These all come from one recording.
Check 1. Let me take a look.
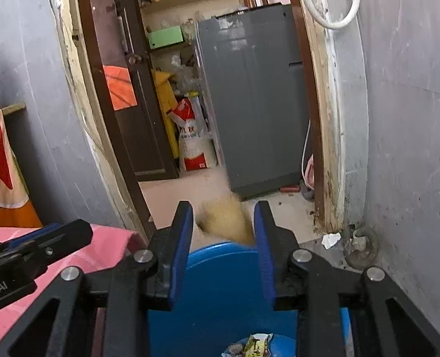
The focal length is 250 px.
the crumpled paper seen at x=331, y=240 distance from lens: 32.0 in.
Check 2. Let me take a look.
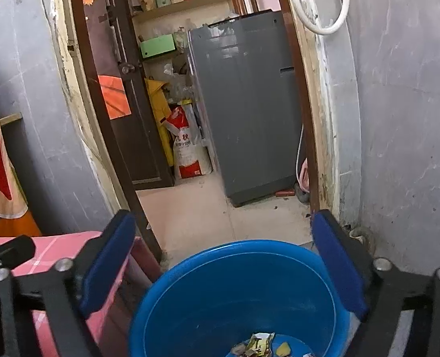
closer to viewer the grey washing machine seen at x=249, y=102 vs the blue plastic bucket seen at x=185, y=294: The blue plastic bucket.
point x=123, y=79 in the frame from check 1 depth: 52.5 in.
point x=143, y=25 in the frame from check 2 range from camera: 62.7 in.
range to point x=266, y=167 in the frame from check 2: 45.1 in.
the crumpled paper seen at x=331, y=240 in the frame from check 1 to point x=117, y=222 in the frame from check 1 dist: 29.8 in.
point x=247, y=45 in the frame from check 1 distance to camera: 35.1 in.
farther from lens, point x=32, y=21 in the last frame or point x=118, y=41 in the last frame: Point x=118, y=41 in the last frame.
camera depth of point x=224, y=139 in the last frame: 41.9 in.
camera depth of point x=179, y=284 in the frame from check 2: 13.8 in.
